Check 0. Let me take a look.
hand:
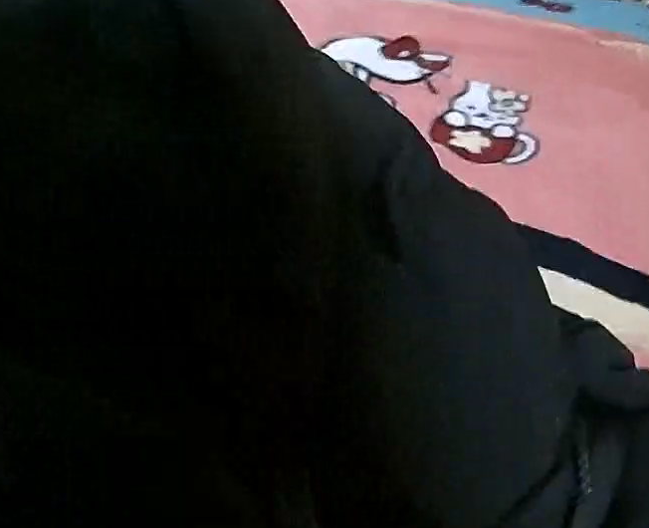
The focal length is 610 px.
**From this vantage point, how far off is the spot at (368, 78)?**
534 mm from the camera.

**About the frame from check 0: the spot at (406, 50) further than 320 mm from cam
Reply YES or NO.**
YES

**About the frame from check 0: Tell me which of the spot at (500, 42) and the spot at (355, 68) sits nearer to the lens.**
The spot at (355, 68) is closer to the camera.

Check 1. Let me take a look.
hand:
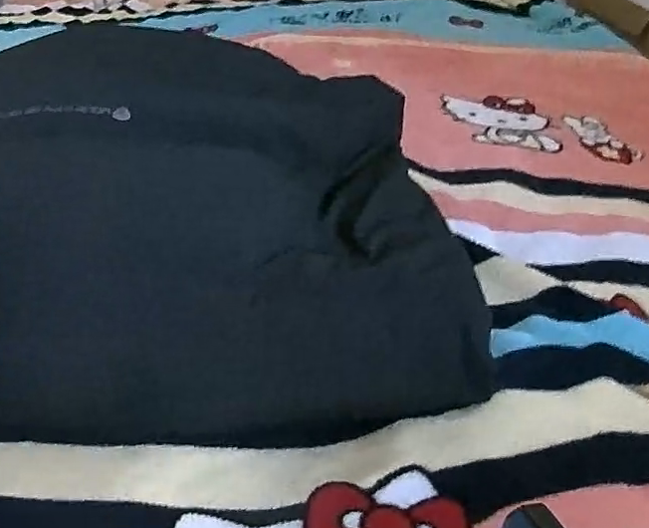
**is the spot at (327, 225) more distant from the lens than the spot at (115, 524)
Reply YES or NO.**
YES

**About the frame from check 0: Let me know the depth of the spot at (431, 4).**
Estimated at 774 mm.

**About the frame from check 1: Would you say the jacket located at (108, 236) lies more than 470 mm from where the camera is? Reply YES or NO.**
NO

